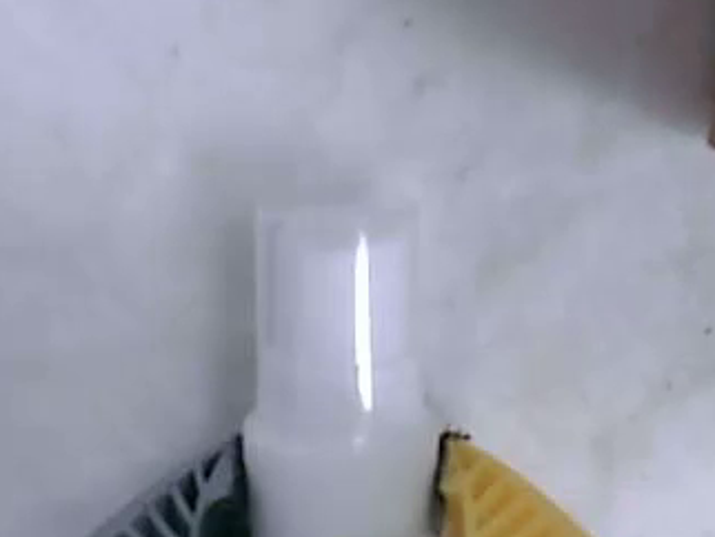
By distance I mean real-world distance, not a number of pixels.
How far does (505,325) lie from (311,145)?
3.1 cm

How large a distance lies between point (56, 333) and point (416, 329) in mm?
43

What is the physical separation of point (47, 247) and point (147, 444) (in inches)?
1.06

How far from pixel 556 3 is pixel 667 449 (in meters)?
0.055

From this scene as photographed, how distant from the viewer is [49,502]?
12.5 centimetres

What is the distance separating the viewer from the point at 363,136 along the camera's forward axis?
113mm

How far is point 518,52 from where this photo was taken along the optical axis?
0.363ft

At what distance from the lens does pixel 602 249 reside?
0.116 meters

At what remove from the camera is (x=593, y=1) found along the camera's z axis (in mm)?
109

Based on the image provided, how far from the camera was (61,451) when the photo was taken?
0.124 meters

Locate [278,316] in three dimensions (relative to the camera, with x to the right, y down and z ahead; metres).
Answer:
(-0.008, 0.005, 0.108)

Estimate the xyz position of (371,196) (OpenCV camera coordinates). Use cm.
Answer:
(0.2, -0.8, 11.5)

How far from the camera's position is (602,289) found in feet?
0.383

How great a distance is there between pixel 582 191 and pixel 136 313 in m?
0.054

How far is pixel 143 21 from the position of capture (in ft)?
0.363

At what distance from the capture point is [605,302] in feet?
0.385

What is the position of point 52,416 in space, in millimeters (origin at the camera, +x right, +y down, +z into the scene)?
(-37, 18, 122)
